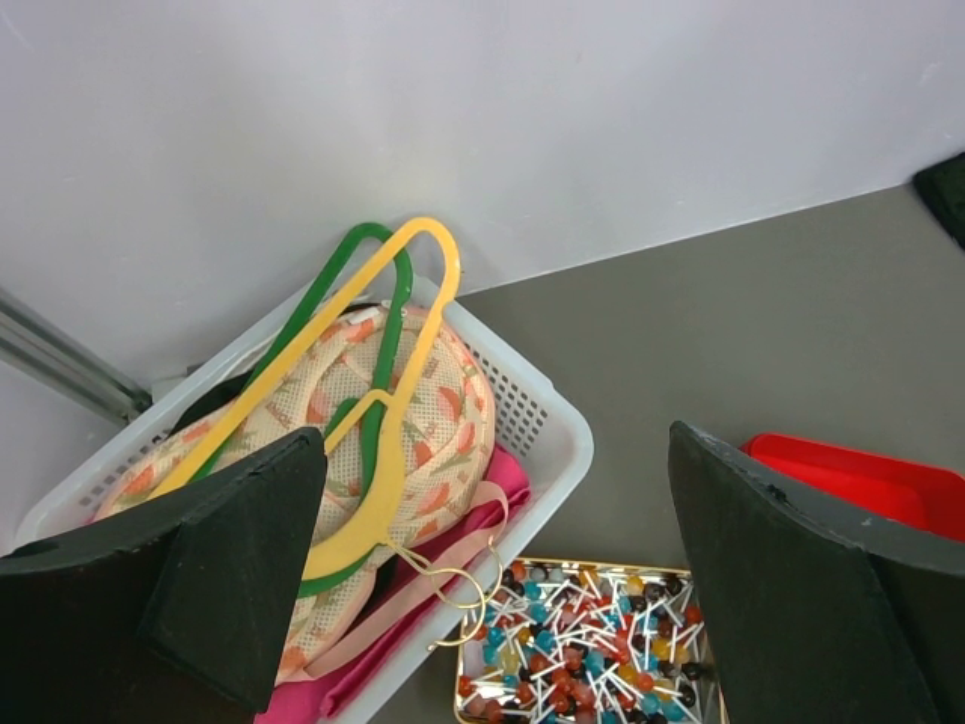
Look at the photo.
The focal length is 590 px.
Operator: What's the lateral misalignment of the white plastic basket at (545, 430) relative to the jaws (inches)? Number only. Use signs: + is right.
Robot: 1.6
